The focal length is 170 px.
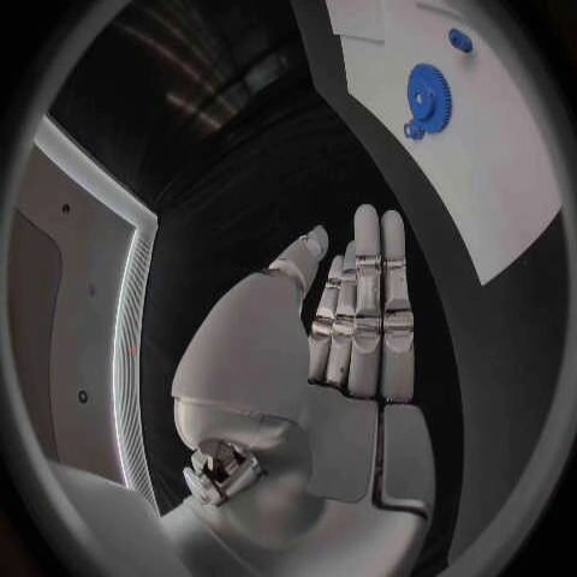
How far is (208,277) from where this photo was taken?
0.877 m

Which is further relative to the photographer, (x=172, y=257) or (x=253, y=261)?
(x=172, y=257)

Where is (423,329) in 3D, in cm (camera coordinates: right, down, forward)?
(39.5, 9.6, 39.1)

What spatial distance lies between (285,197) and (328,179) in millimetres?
217

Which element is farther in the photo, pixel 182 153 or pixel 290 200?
pixel 182 153

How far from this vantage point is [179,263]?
1058 mm

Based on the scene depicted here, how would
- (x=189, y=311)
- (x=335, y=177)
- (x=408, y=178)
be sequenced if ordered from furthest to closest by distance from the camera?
(x=189, y=311) → (x=335, y=177) → (x=408, y=178)

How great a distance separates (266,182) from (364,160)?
516 millimetres

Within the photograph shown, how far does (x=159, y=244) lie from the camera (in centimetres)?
133.4

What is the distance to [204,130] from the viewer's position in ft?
2.976

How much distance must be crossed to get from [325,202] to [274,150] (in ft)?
1.598

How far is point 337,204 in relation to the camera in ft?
2.074

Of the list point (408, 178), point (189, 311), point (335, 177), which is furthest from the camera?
point (189, 311)

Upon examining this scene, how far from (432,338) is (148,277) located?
7.100 ft

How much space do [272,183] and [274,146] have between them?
10.46 inches

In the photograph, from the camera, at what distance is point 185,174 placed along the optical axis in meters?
1.176

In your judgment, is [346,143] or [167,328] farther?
[167,328]

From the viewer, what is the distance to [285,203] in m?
0.740

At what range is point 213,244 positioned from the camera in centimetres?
91.1

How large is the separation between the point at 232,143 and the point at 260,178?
19.39 inches

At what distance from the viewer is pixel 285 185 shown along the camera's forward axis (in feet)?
2.502

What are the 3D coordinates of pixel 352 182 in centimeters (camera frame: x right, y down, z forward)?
(26.3, -37.1, 61.9)

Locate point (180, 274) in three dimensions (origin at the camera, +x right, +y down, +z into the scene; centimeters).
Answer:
(-79.5, -8.9, 102.2)
